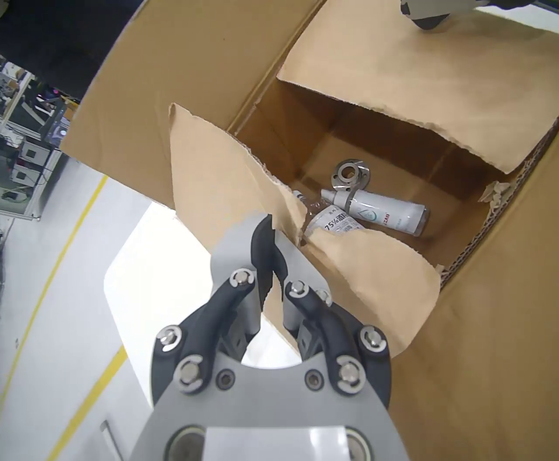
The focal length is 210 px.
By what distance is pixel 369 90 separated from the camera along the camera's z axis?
16.7cm

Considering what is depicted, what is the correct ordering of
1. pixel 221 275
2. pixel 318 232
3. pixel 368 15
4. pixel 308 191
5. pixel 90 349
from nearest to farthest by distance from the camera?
pixel 221 275 < pixel 318 232 < pixel 368 15 < pixel 308 191 < pixel 90 349

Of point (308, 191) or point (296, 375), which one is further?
point (308, 191)

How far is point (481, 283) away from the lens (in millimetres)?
108

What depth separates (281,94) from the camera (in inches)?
9.45

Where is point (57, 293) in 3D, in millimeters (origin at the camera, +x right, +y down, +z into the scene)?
(-2063, 595, 1867)

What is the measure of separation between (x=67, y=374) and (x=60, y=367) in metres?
0.159

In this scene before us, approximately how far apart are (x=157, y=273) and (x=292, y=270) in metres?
0.468

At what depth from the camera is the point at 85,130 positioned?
18.2 centimetres

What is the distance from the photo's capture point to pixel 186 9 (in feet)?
0.556

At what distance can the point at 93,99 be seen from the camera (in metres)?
0.175

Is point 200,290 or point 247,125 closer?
point 247,125

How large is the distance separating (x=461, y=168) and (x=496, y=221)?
0.629ft

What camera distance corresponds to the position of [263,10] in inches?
7.46

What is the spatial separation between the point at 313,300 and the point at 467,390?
0.094 metres

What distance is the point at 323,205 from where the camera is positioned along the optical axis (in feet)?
1.065

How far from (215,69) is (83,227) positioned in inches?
92.89

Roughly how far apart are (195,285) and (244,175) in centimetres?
33.8

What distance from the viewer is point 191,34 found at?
17.9 cm

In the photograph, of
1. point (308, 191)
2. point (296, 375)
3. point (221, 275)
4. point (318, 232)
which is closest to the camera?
point (296, 375)

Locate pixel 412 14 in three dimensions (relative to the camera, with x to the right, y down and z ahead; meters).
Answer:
(0.107, -0.165, 0.139)

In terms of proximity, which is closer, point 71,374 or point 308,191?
point 308,191

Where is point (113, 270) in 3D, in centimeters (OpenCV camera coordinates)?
(-42.6, 10.5, 54.5)
